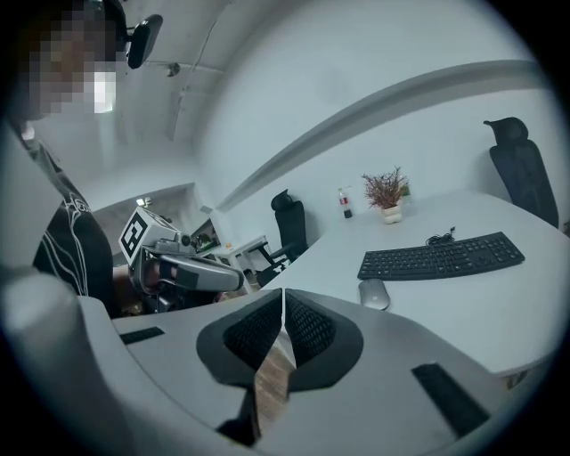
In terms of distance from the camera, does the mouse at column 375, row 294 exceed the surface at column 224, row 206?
No
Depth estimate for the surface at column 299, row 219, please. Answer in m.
1.219 m
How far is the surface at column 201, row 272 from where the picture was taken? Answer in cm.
13.1 cm
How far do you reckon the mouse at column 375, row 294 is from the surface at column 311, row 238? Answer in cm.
116.3 cm
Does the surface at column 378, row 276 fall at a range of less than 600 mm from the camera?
Yes
